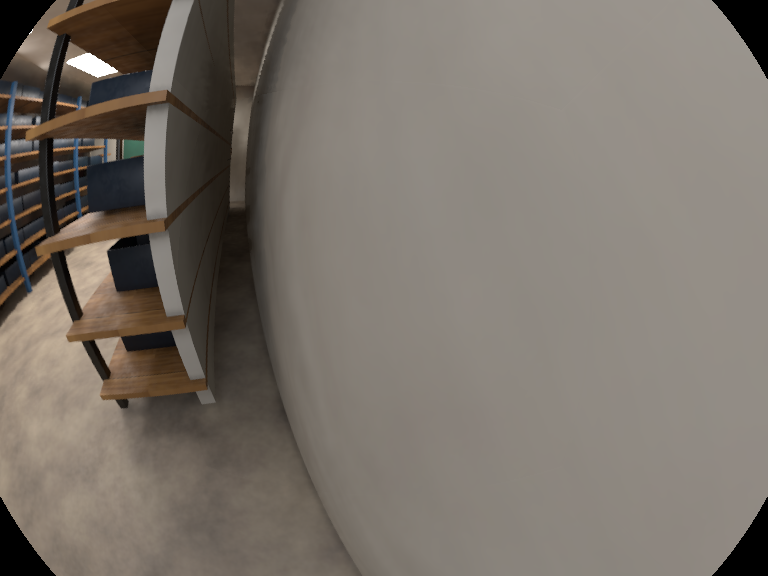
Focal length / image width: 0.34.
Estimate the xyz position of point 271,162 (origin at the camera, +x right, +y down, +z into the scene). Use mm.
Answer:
(-355, -396, 714)

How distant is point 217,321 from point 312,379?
6.274ft

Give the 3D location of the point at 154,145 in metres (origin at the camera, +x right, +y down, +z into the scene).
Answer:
(-0.806, -0.501, 0.575)

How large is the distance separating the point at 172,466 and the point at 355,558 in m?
0.985

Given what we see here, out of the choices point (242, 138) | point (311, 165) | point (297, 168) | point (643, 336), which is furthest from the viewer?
point (242, 138)

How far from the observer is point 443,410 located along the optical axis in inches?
5.62

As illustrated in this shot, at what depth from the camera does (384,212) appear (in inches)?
6.91

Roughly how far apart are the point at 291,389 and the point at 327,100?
824 millimetres

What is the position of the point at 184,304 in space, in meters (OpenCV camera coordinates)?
(-0.887, 0.073, 0.936)

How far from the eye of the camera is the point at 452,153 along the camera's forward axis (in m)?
0.115

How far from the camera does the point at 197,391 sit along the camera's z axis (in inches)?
43.31

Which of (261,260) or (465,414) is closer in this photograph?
(465,414)

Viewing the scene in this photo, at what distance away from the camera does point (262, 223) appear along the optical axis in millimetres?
1048

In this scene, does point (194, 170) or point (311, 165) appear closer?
point (311, 165)

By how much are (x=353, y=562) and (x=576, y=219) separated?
130.1cm

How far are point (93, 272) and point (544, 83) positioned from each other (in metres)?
4.494

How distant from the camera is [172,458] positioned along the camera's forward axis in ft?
2.729

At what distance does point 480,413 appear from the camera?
0.117m

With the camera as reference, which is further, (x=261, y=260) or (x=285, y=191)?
(x=261, y=260)

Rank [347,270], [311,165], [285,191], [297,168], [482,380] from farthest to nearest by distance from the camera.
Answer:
[285,191], [297,168], [311,165], [347,270], [482,380]

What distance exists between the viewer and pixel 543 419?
0.086 m

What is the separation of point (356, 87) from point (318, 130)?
11.5 cm

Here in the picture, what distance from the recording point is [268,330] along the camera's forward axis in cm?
134.0
